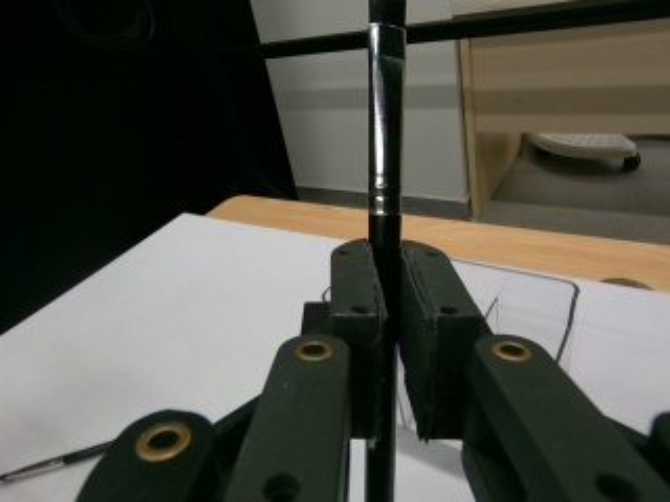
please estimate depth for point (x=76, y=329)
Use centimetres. 47.0 centimetres
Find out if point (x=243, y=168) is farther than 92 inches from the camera no
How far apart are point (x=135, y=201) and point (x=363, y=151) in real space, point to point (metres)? 0.798 metres
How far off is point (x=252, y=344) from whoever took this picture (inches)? 15.6 inches
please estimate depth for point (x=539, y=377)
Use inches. 2.5 inches
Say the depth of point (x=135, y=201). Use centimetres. 142.5 centimetres
